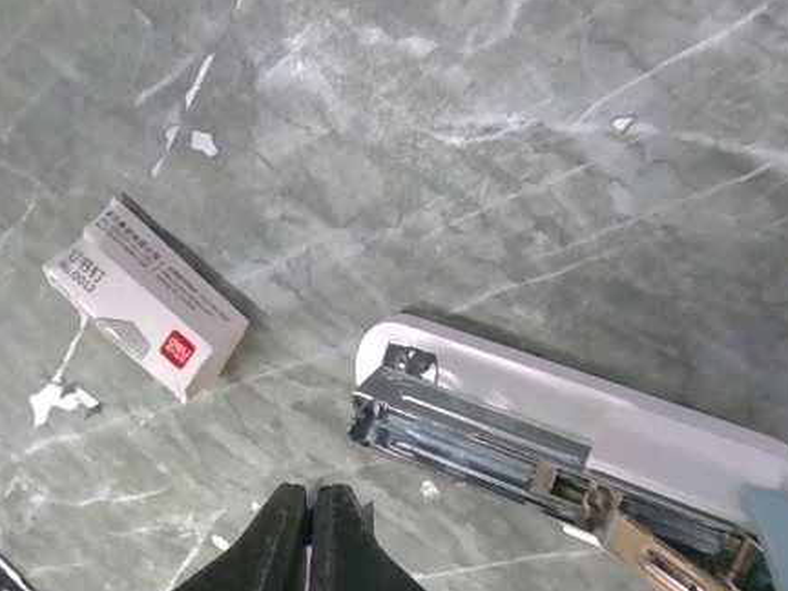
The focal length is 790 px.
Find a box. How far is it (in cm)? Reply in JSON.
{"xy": [157, 311], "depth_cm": 21.8}
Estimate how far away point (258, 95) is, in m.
0.192
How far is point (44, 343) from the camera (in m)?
0.281
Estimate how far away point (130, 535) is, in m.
0.313
